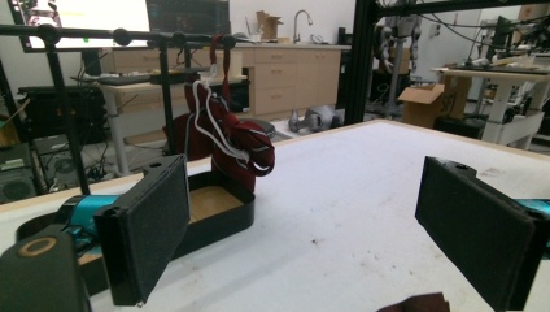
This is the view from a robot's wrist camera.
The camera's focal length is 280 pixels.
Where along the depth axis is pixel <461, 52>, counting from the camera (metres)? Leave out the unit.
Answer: 3.824
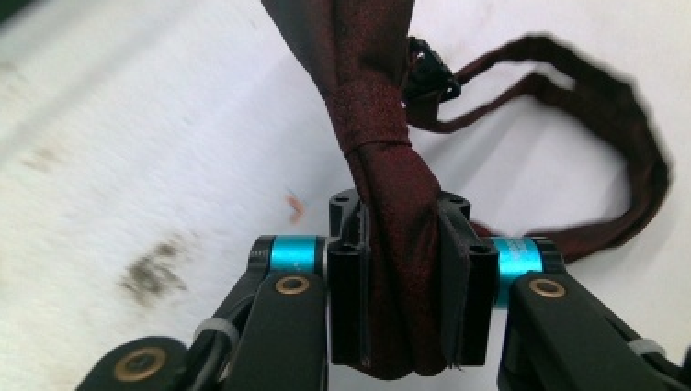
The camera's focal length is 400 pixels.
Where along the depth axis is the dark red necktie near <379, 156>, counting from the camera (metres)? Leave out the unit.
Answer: 0.094
